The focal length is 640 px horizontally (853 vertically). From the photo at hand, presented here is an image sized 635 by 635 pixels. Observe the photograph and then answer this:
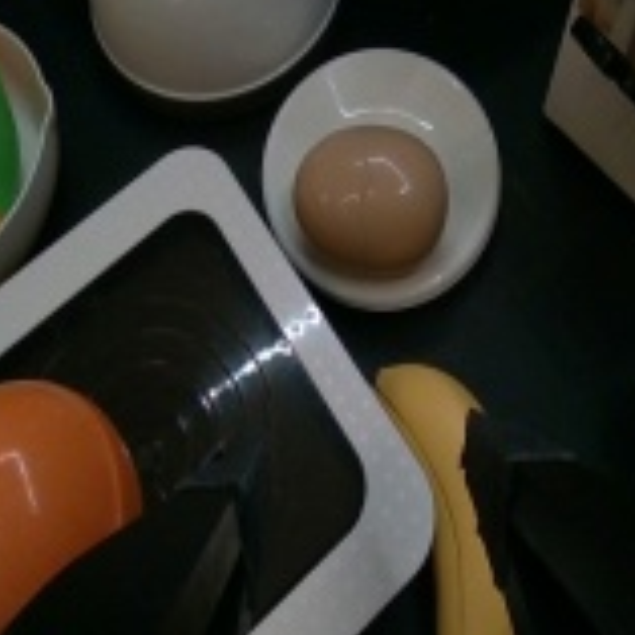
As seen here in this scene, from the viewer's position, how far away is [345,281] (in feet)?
0.832

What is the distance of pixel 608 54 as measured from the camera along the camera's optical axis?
22.3 cm

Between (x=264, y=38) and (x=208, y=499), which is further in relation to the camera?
(x=264, y=38)

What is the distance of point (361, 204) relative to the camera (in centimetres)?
23.7

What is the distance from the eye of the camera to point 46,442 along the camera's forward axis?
6.54 inches

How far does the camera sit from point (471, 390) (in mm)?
243

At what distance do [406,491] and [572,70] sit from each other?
15.3 cm

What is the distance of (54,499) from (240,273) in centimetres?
9.4

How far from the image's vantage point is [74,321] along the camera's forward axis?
23.1cm

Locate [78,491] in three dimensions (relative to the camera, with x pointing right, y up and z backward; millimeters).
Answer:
(-62, -34, -165)

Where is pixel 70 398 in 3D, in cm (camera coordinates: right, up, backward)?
(-6.9, -1.7, -18.0)

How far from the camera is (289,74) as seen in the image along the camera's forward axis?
30.8 cm

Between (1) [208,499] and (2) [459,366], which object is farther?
(2) [459,366]

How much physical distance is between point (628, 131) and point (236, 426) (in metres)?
0.176

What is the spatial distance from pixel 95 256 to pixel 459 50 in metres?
0.186

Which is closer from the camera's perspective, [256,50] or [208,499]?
[208,499]

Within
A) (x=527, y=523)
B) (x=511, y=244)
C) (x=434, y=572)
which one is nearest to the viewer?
(x=527, y=523)

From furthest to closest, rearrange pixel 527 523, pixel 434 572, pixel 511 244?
pixel 511 244 → pixel 434 572 → pixel 527 523

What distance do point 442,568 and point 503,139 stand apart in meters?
0.155

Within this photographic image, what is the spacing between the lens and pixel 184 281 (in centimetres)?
23.4

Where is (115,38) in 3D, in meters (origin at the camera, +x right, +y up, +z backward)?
(-0.093, 0.096, -0.301)

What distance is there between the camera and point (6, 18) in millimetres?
346

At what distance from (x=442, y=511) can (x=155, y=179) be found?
0.143m
